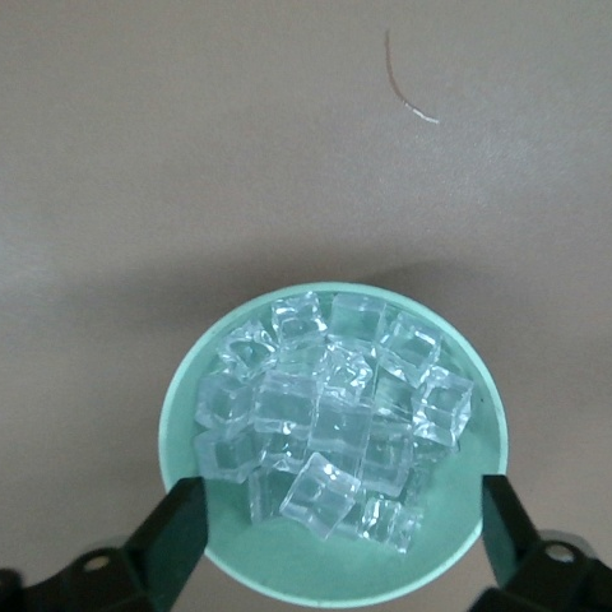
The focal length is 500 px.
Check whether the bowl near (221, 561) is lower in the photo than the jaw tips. Yes
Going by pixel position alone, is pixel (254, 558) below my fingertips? Yes
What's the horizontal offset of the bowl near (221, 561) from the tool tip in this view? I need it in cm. Left 5.1 cm
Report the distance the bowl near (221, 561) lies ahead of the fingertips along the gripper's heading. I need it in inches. Approx. 1.1 in
